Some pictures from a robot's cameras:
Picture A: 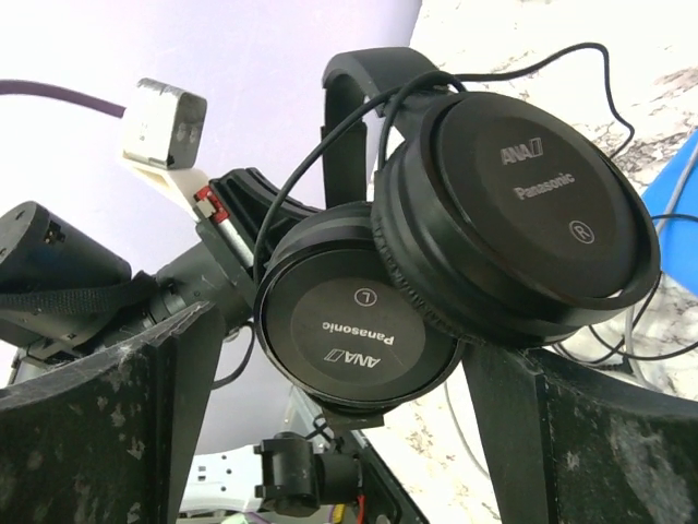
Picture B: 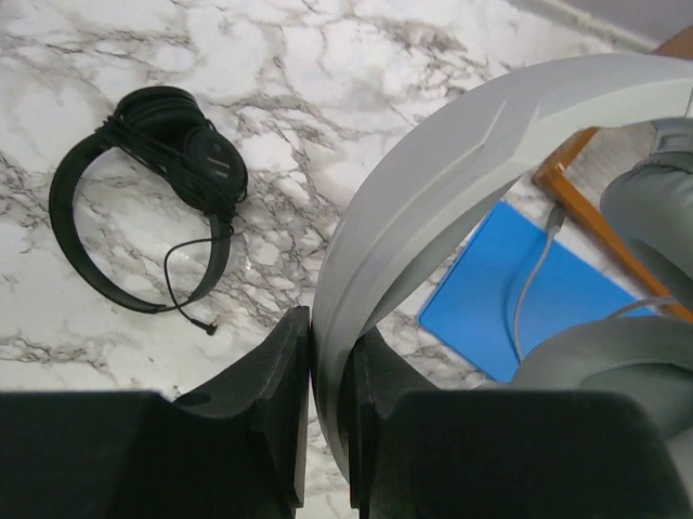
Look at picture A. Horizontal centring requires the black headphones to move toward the left.
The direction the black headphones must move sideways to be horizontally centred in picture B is right.
